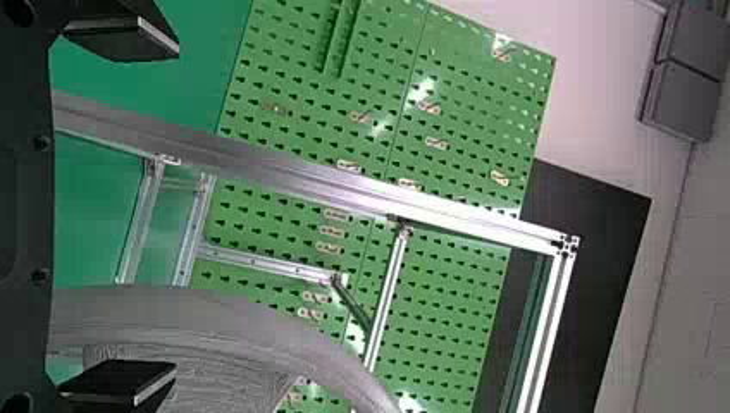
Kindly provide the distance between the surface at (725, 303) and the surface at (679, 76). Tell me briefly.
=> Looks like 0.9 m.
Kindly provide the distance between the surface at (512, 188) and the surface at (291, 18). Tell me briefly.
=> Looks like 0.9 m.
Kindly provide the distance between the surface at (462, 305) and the surface at (608, 90). Tell me briefly.
=> Looks like 1.1 m.
How far off is the surface at (725, 303) from whoever took this picture? Answer in a sentence.
=> That's 1.4 m.
Looking at this photo, is the surface at (512, 188) farther from the camera than the surface at (171, 107)?
=> Yep
I'm trying to figure out if the surface at (679, 76) or the surface at (291, 18) is closer to the camera. Which? Tell me briefly.
=> The surface at (291, 18), I think.
between the surface at (608, 90) and the surface at (462, 305) which is further from camera
Answer in a sentence.
=> It would be the surface at (608, 90).
